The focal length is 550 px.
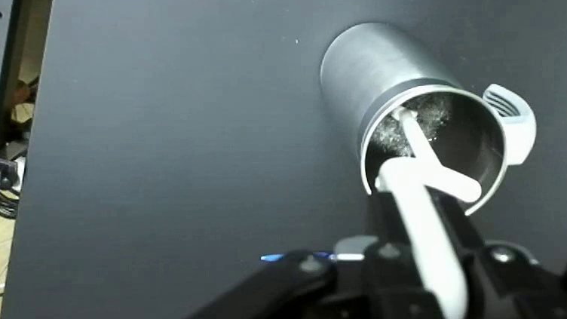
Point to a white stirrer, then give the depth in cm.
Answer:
[430,237], 13.9 cm

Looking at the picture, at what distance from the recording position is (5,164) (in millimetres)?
535

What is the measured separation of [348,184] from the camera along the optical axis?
0.563 meters

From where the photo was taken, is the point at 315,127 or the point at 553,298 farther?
the point at 315,127

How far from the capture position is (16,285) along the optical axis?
0.603 metres

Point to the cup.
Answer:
(377,66)

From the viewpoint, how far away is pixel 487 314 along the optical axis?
4.56 inches

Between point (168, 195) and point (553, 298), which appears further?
point (168, 195)

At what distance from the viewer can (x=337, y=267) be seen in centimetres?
12.7

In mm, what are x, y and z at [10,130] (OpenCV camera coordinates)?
(-269, -29, 564)

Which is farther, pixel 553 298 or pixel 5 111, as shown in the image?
pixel 5 111

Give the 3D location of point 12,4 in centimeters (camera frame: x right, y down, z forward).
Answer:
(-23.3, -13.3, 49.6)

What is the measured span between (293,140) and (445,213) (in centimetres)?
39.7

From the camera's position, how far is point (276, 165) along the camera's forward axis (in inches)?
21.87

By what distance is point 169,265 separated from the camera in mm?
596

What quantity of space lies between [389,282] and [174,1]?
1.433 ft

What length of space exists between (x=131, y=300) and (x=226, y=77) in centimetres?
27.2

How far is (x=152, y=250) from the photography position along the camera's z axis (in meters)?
0.589

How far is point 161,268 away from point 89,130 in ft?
0.541
